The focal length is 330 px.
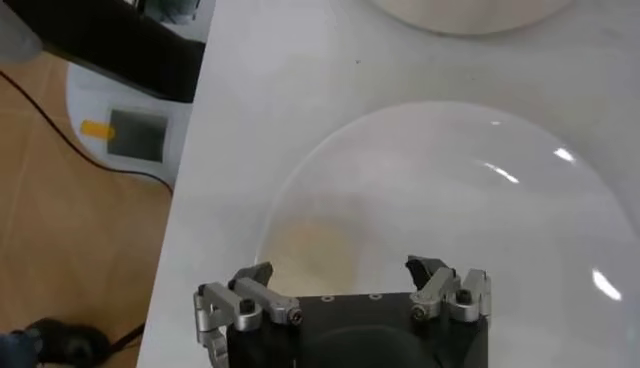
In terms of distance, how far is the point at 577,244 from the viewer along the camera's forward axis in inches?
11.03

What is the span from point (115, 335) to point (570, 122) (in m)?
1.32

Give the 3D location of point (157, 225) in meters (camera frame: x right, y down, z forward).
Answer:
(-0.561, 0.119, 1.110)

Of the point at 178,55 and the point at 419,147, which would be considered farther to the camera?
the point at 178,55

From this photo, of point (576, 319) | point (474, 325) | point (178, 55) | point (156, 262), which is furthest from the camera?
point (156, 262)

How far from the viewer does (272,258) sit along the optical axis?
283 mm

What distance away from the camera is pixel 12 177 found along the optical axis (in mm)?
1165

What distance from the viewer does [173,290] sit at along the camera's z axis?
0.30 metres

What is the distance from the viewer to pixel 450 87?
0.31 meters

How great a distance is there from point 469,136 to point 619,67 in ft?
0.53

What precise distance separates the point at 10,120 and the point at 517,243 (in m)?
1.62

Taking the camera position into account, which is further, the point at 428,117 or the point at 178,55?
the point at 178,55

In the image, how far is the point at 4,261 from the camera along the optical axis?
1133mm

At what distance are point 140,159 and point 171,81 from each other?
221 mm

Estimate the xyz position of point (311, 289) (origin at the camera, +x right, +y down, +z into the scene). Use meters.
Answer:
(-0.010, 0.087, 0.289)

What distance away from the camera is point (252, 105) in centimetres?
31.9

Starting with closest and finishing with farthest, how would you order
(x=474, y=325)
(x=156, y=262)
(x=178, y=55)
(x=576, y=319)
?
1. (x=474, y=325)
2. (x=576, y=319)
3. (x=178, y=55)
4. (x=156, y=262)

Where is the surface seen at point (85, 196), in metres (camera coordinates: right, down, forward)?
(-0.829, 0.021, 1.138)

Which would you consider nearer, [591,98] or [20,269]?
[591,98]

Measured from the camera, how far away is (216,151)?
1.039ft

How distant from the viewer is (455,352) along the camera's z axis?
13.0cm

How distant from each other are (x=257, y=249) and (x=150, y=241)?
3.181 ft

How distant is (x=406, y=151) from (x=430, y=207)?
0.05 metres
